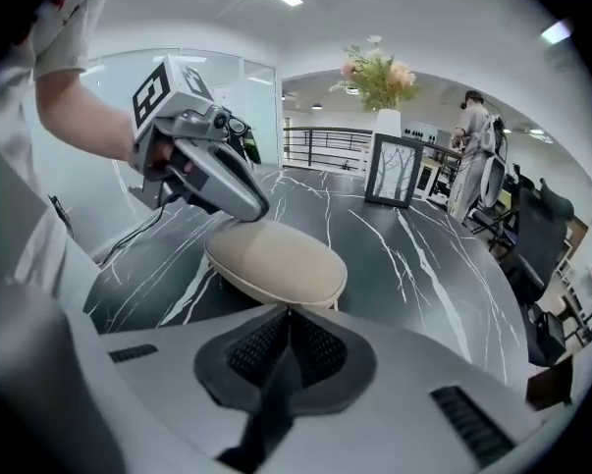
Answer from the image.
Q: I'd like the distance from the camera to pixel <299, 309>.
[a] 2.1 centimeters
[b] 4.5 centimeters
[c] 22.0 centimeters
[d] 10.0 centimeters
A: d
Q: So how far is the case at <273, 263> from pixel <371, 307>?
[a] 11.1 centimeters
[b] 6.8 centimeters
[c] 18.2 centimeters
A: a
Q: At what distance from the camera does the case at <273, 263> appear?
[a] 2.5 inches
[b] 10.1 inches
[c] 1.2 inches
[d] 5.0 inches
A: d
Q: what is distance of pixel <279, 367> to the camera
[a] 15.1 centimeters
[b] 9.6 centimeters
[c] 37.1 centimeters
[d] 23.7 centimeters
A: b
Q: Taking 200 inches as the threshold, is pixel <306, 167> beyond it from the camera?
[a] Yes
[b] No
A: b
